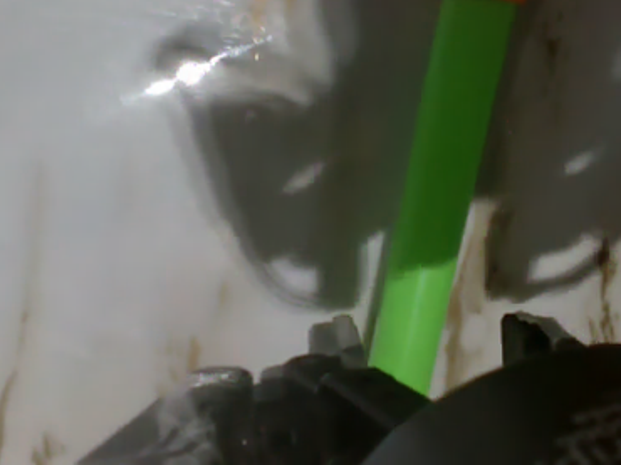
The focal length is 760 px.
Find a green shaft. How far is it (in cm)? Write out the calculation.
Pixel: (475, 17)
Edges: (407, 184), (471, 198)
Size in the image = sqrt((471 - 407)^2 + (198 - 184)^2) = 66 px
Real size ≈ 1.8 cm
Depth = focal length * real size / size in the image = 760 * 1.8 / 66 = 20.7 cm
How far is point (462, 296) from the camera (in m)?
0.243
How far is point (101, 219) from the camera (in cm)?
22.9
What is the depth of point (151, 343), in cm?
24.3
